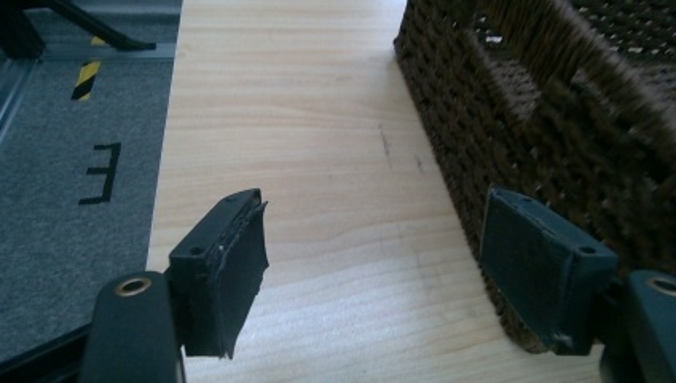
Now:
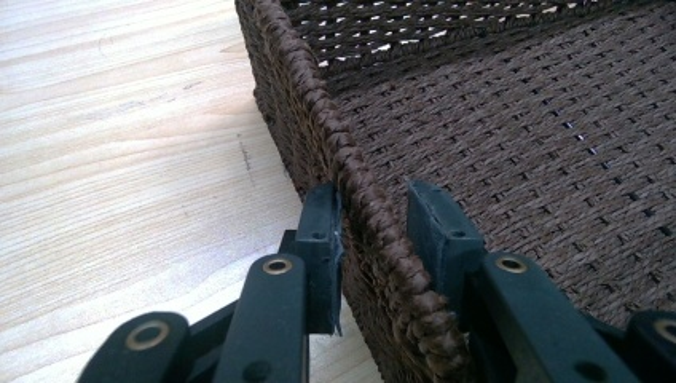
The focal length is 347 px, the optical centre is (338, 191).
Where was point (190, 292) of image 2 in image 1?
[329, 241]
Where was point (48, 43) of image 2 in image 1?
[230, 23]
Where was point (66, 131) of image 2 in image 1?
[236, 89]
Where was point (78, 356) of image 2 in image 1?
hidden
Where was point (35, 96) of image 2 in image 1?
[215, 58]
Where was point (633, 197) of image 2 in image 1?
out of view
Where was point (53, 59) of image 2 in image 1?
[232, 35]
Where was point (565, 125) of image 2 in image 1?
out of view
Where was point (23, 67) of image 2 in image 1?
[209, 35]
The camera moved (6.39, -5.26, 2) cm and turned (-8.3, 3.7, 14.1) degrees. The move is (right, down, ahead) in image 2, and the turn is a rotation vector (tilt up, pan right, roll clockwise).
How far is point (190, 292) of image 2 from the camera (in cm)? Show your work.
Match in image 1: (329, 241)
Lens distortion: small
Without the rotation = (329, 241) rotated by (8.3, -3.7, -14.1) degrees = (313, 194)
Shift in x = 313 - 190 = 123 px
Pixels from centre = 313 - 338 = -25 px
Depth = (focal length * move right - pixels from centre * move ahead) / shift = (347 * 6.39 - (-25) * 2) / 123 = (2217.33 - (-50)) / 123 = 2267.33 / 123 = 18.4 cm
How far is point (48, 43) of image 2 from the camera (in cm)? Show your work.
Match in image 1: (230, 23)
Lens distortion: small
Without the rotation = (230, 23) rotated by (8.3, -3.7, -14.1) degrees = (146, -10)
Shift in x = 146 - 48 = 98 px
Pixels from centre = 146 - 338 = -192 px
Depth = (focal length * move right - pixels from centre * move ahead) / shift = (347 * 6.39 - (-192) * 2) / 98 = (2217.33 - (-384)) / 98 = 2601.33 / 98 = 26.5 cm
